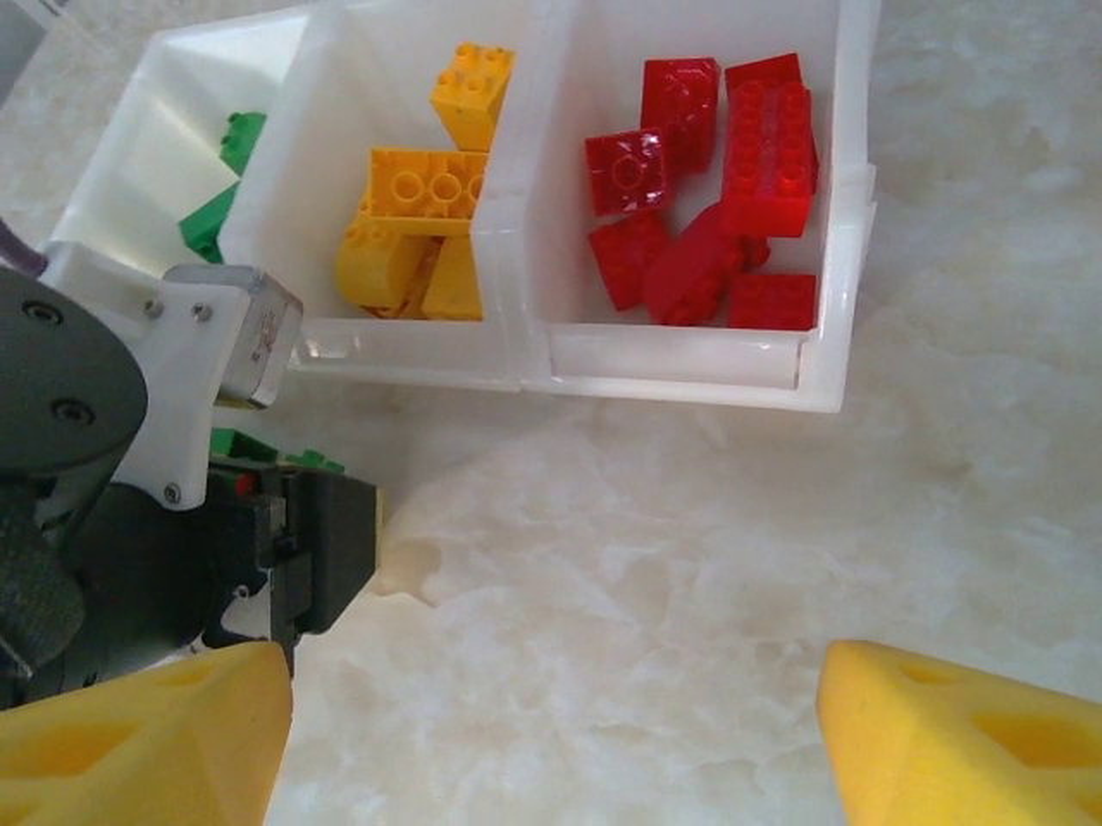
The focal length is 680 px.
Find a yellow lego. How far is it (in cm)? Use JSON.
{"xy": [469, 95], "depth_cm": 27.7}
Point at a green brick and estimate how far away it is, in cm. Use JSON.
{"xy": [238, 141], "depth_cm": 38.9}
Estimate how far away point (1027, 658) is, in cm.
21.3
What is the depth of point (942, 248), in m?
0.27
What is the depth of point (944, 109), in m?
0.29
